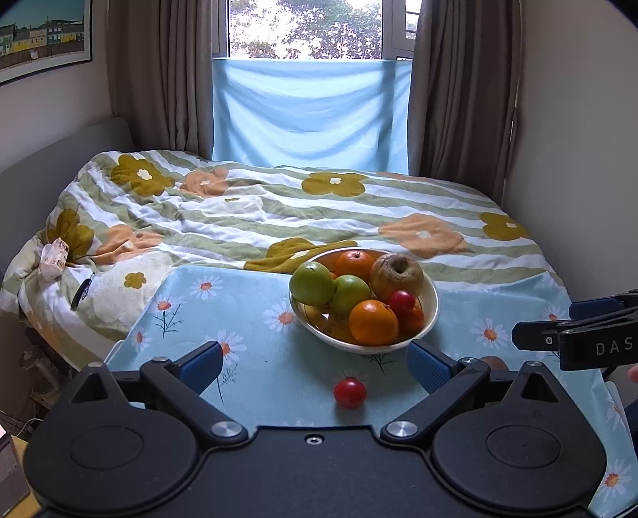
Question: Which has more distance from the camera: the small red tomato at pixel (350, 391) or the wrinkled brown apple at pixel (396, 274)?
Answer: wrinkled brown apple

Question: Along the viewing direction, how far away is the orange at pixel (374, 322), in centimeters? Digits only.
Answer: 31.5

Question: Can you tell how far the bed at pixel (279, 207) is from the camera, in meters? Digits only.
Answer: 1.043

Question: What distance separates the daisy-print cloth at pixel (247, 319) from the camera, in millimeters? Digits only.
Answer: 390

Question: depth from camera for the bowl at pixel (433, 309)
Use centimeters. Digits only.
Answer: 36.1

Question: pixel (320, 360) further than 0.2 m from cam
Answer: Yes.

